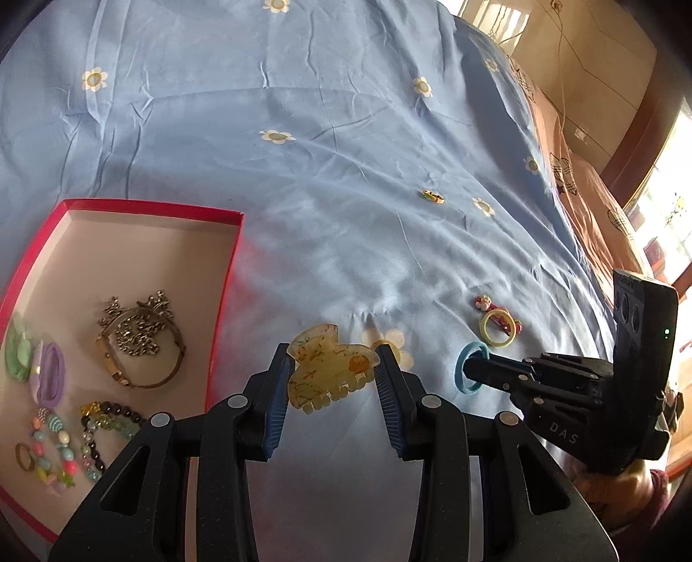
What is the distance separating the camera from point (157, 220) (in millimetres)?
196

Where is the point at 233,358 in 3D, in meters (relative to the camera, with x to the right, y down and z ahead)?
(-0.065, 0.048, 0.161)

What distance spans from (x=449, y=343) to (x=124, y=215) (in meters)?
0.311

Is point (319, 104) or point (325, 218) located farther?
point (319, 104)

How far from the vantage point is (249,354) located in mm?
165

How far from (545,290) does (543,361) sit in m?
0.198

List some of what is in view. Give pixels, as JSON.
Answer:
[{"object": "gold chain bracelet", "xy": [139, 342]}, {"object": "red box", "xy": [225, 277]}]

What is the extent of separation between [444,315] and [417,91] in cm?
44.6

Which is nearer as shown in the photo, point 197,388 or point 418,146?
point 197,388

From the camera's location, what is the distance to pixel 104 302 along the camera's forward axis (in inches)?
5.83

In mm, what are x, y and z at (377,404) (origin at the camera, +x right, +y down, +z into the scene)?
(29, 79, 163)

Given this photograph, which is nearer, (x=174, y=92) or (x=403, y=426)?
(x=403, y=426)

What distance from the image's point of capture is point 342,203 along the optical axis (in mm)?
260

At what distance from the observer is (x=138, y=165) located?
226 millimetres

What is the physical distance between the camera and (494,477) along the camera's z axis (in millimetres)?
50

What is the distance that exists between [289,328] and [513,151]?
626 millimetres

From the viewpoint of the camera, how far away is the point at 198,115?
0.292 m

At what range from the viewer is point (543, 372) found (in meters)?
0.143
